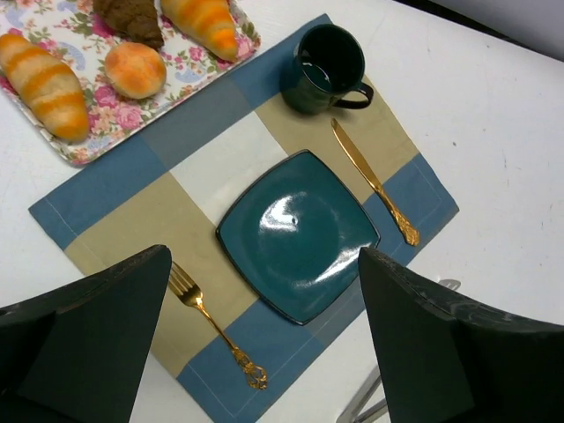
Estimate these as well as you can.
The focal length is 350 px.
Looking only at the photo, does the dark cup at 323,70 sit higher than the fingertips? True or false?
True.
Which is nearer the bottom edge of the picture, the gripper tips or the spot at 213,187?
The gripper tips are closer to the bottom edge than the spot at 213,187.
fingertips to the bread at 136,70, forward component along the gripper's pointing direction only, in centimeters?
29.3 centimeters in the pointing direction.
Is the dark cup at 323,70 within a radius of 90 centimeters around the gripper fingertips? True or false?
True
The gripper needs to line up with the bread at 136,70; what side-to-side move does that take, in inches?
About 6.1 inches to the left.
